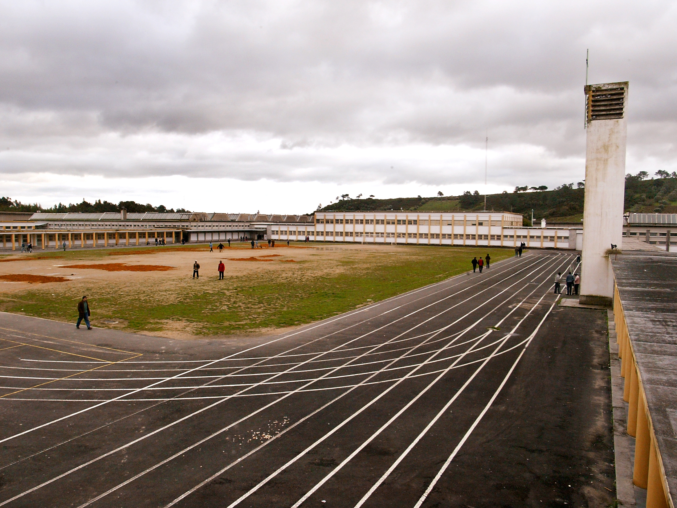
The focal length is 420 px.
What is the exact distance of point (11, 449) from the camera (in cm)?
918

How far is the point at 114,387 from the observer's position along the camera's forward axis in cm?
1272

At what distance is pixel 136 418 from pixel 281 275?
27.7 meters

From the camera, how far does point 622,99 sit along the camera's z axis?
2441cm

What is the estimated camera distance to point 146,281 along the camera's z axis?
33.5m

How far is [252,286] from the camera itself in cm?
3219

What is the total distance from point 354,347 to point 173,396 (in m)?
7.39

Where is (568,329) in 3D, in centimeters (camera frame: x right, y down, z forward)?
(1112, 369, 2058)

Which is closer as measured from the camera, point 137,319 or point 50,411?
point 50,411

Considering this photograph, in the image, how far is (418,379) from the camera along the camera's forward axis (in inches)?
544

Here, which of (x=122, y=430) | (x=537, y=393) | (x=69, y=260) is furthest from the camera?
(x=69, y=260)

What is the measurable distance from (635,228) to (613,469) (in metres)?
52.4

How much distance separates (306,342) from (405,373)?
16.6 ft

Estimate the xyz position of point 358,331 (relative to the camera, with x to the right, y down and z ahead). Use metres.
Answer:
(0.94, 3.65, 19.67)

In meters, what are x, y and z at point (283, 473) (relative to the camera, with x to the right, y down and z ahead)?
(-1.15, 4.54, 8.55)

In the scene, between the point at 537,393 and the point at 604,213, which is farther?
the point at 604,213

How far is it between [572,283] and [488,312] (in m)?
9.77

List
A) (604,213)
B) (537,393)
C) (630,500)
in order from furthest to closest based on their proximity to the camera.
(604,213)
(537,393)
(630,500)

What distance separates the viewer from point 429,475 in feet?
28.2

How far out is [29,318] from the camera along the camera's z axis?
2088 cm

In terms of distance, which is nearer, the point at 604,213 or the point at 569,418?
the point at 569,418

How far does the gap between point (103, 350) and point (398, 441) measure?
1249 cm

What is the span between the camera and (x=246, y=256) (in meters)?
59.5
